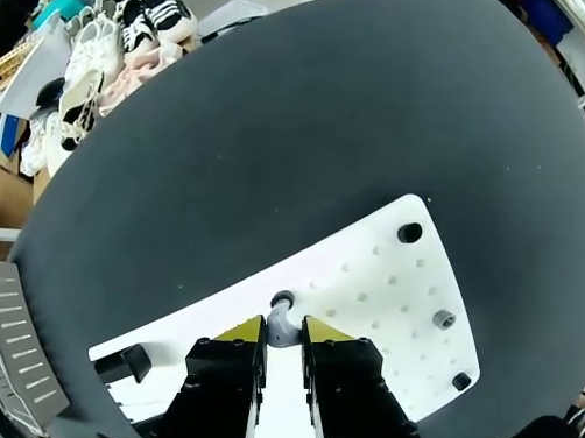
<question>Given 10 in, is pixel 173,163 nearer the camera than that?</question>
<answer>Yep.</answer>
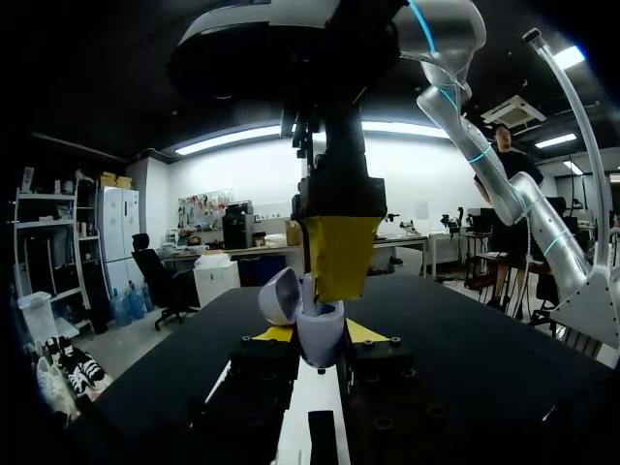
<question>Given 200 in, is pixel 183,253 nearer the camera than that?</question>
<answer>Yep.</answer>
